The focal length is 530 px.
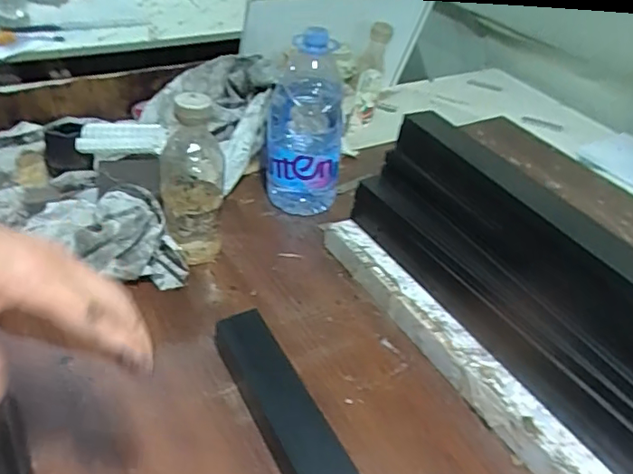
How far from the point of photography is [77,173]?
2.579ft

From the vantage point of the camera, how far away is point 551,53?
111.8 centimetres

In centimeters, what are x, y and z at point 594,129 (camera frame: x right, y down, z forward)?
(53.4, -20.6, 102.4)

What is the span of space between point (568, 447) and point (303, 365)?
259 mm

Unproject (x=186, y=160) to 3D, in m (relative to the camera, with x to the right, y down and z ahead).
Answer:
(-0.148, -0.087, 0.607)

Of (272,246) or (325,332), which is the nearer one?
(325,332)

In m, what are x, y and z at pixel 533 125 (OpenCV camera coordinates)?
(0.412, -0.212, 1.014)

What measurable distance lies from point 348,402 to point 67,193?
1.675 feet

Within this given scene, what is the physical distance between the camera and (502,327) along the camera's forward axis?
536 mm

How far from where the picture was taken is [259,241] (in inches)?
28.54

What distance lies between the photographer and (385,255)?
654mm

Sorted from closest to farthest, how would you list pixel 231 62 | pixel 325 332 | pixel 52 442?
pixel 52 442, pixel 325 332, pixel 231 62

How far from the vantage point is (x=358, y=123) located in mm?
963

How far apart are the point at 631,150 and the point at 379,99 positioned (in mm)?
483

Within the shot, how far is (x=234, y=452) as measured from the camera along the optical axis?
1.599 feet

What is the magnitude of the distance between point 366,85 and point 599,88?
508 mm

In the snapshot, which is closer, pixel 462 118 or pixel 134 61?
pixel 134 61

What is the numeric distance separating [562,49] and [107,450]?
1104 mm

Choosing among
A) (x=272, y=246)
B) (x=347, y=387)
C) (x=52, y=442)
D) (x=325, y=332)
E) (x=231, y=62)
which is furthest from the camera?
(x=231, y=62)

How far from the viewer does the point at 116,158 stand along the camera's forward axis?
769 millimetres

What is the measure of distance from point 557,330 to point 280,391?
26.5cm

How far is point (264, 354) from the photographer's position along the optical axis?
0.535m

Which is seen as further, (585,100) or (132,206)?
(585,100)
